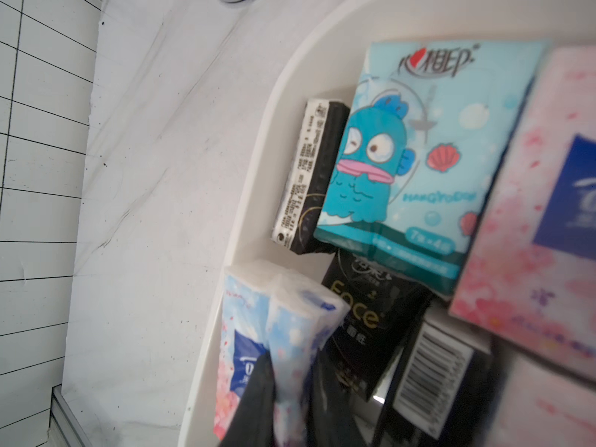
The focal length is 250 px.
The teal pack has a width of 5 cm.
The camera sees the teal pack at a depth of 8 cm.
